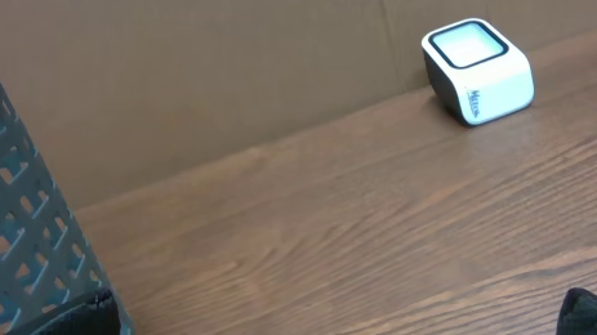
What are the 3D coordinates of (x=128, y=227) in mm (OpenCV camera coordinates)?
(-217, 77, 555)

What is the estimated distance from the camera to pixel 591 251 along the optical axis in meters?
0.277

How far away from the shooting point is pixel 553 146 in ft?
1.279

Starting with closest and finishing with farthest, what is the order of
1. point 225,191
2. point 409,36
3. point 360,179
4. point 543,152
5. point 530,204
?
1. point 530,204
2. point 543,152
3. point 360,179
4. point 225,191
5. point 409,36

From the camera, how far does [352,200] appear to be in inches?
17.06

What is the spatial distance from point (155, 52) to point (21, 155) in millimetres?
376

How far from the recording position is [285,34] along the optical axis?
1.908ft

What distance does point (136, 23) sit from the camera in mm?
569

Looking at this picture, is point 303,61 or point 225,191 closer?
point 225,191

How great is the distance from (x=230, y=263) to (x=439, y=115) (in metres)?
0.314

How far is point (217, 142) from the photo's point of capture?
0.647 m

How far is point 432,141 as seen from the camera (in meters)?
0.475

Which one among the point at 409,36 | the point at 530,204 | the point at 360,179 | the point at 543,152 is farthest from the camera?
the point at 409,36

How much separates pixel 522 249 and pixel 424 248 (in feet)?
0.243

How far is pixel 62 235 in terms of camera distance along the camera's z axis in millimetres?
263

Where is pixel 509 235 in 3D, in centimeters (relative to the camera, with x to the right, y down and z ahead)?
(16.6, 5.3, 31.7)

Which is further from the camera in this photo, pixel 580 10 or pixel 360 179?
pixel 580 10

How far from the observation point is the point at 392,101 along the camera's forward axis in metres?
0.610

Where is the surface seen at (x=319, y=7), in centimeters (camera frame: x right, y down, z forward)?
(2.9, -21.9, 56.7)

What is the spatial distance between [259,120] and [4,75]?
0.346m

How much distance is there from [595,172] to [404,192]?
0.550ft

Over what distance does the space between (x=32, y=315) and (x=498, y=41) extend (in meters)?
0.499

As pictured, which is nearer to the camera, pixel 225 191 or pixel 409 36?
pixel 225 191
